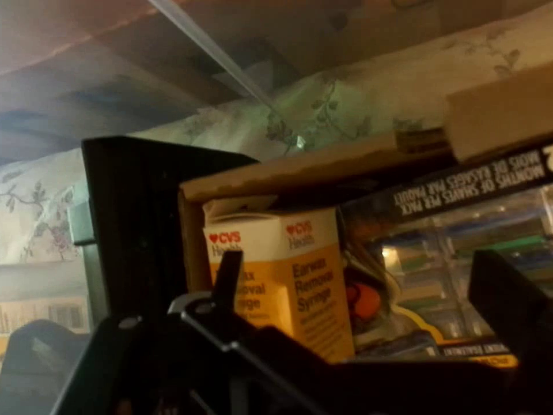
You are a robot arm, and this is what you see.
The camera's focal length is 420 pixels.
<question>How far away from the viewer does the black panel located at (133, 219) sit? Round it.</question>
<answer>0.18 metres</answer>
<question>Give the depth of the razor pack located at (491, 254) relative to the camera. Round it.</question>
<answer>0.15 metres</answer>
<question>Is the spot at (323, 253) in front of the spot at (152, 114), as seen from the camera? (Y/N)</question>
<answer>Y</answer>
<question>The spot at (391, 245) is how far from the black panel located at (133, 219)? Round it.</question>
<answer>0.11 metres</answer>
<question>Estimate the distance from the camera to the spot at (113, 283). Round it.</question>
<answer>0.17 metres</answer>
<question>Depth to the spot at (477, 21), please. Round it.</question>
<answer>0.22 metres</answer>
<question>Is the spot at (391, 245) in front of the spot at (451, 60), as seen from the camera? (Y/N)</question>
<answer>Y</answer>
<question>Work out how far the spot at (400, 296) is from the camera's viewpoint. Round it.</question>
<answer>0.19 metres</answer>
